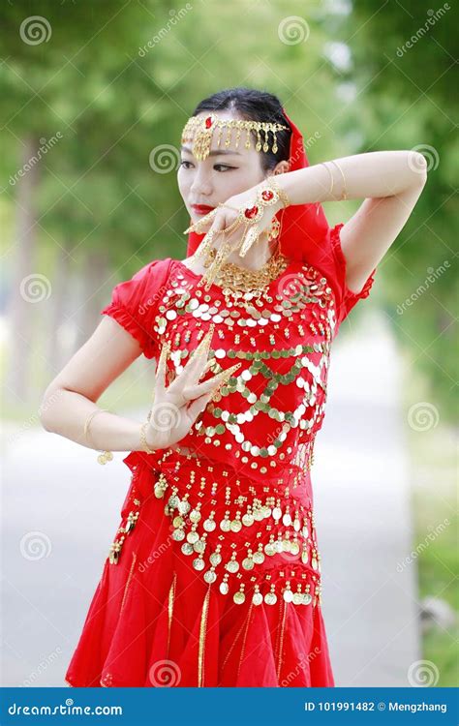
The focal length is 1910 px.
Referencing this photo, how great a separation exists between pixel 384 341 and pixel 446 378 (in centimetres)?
2482

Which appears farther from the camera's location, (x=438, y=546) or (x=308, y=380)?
(x=438, y=546)

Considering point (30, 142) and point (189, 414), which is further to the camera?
point (30, 142)

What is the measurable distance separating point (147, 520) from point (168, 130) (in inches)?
468

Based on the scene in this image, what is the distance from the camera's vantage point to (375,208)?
334 cm

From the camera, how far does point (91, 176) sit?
16.7 meters

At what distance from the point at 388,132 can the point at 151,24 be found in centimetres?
144

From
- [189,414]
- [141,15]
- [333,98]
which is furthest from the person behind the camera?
[333,98]

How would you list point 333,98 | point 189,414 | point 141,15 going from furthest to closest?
1. point 333,98
2. point 141,15
3. point 189,414

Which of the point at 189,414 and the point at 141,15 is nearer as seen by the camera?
the point at 189,414

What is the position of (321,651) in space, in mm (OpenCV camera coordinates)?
(157, 492, 3250)

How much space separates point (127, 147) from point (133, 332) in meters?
13.4

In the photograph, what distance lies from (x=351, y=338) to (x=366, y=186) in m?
26.5

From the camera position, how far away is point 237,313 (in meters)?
3.19

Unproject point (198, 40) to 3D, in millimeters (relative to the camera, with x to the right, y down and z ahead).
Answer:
(-226, -2391, 14144)

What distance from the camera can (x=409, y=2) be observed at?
7.30 metres

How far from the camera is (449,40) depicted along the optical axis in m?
7.14

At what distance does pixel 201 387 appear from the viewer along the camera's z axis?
2896 millimetres

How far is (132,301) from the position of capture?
323 cm

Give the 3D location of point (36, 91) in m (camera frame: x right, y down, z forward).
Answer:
(-1.46, -2.06, 14.49)

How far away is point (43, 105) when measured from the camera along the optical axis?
15263 mm

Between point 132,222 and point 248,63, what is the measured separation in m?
2.25

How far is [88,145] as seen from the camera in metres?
17.3
